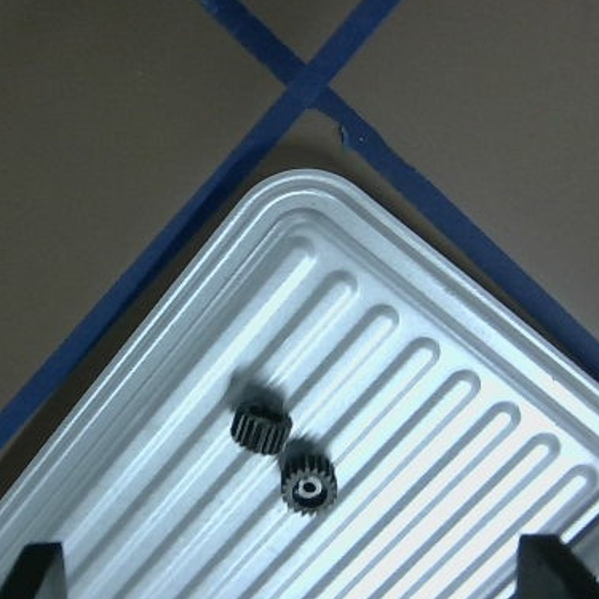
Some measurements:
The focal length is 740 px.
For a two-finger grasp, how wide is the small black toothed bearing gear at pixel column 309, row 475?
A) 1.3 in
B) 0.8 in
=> B
